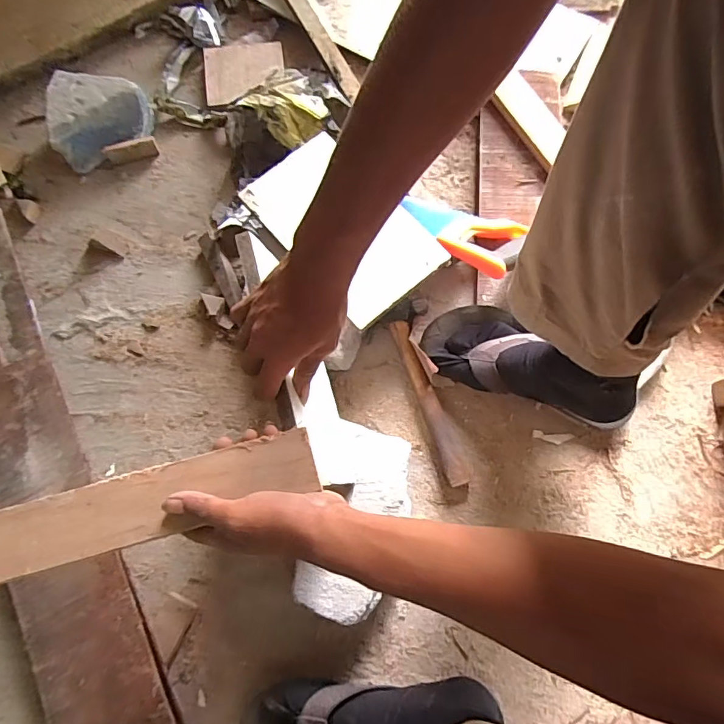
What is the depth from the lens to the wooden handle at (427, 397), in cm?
61.3
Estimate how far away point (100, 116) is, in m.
0.683
